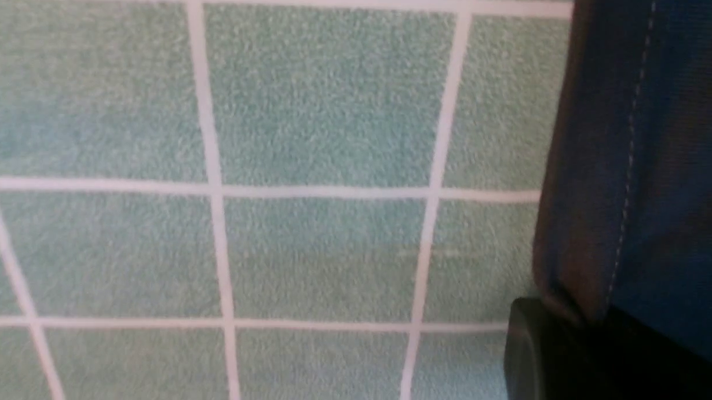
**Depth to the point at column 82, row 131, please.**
0.106 meters

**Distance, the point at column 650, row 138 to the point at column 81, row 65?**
0.112 meters

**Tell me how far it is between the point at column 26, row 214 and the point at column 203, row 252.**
0.038 meters

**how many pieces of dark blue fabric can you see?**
there's one piece of dark blue fabric.

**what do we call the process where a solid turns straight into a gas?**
sublimation

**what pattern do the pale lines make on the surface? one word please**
grid

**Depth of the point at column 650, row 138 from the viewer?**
0.107 meters

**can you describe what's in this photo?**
it's a close-up of a pale blue-green surface crossed by white lines. on the right there's dark blue fabric with a line of stitching near its edge, and something black sits in the bottom right corner.

